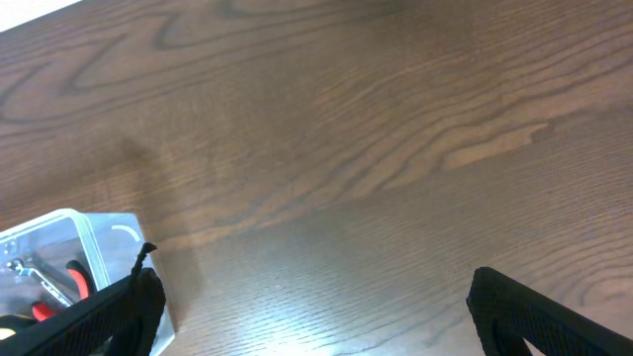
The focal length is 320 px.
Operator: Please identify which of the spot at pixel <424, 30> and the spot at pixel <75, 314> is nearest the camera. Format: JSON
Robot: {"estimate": "spot at pixel <75, 314>"}
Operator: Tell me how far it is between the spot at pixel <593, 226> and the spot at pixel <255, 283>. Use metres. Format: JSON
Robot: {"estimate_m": 0.375}
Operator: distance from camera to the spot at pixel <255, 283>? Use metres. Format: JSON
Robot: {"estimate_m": 0.377}
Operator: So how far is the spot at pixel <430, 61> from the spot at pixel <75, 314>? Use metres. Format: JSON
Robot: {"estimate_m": 0.384}
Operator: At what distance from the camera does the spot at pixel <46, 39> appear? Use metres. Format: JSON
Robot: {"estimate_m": 0.421}
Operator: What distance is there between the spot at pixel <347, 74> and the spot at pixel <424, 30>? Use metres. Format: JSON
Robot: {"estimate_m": 0.101}
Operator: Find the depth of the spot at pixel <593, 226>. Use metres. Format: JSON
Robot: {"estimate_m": 0.337}
